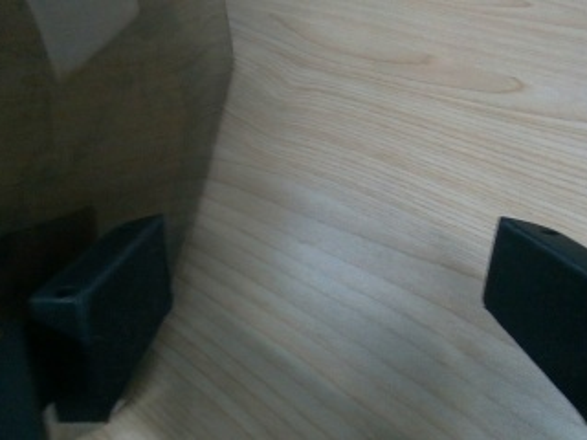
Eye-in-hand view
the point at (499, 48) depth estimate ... 188 millimeters
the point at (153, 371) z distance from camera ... 123 millimeters
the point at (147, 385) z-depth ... 121 millimeters
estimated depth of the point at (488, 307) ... 108 millimeters
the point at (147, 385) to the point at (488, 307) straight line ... 102 millimeters
